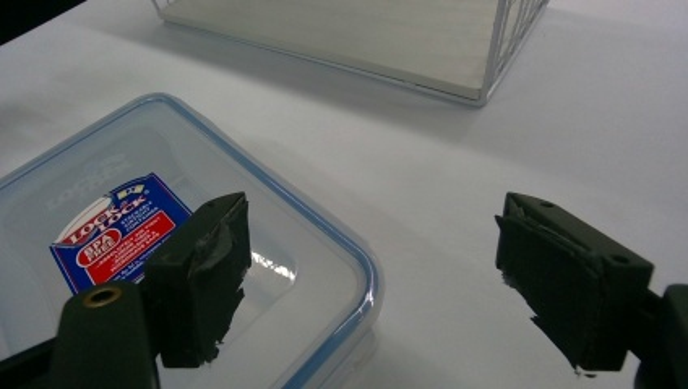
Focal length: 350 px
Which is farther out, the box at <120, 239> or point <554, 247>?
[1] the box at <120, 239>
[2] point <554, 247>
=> [1] the box at <120, 239>
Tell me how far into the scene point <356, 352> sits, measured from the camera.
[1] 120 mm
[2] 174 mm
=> [2] 174 mm
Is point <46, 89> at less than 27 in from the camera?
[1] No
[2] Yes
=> [2] Yes
